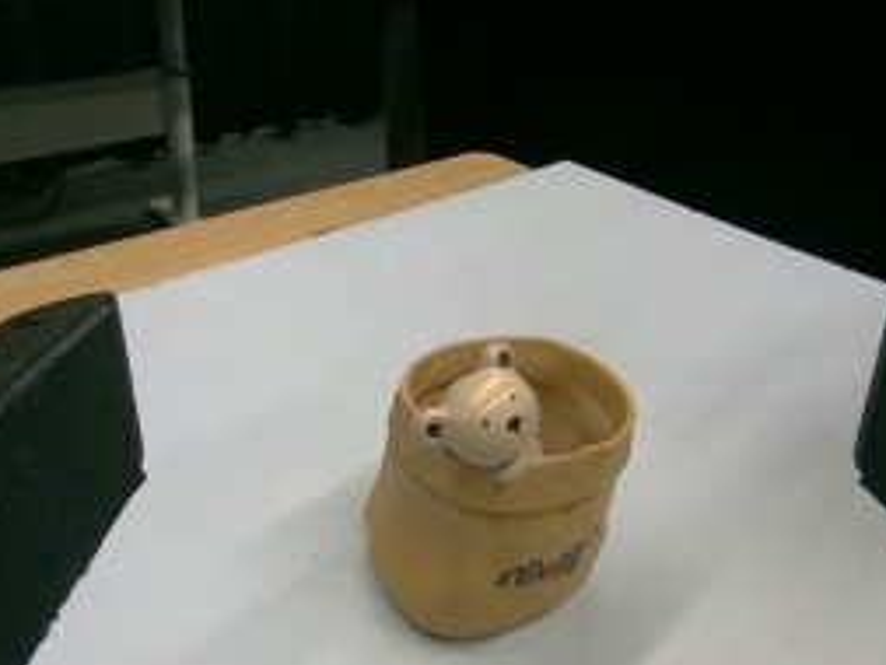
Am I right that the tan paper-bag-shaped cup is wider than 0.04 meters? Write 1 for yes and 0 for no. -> 1
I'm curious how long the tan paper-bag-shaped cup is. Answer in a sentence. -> Physically, the tan paper-bag-shaped cup is about 0.105 meters in length.
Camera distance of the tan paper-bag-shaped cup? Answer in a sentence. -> The tan paper-bag-shaped cup is at a depth of 0.230 meters.
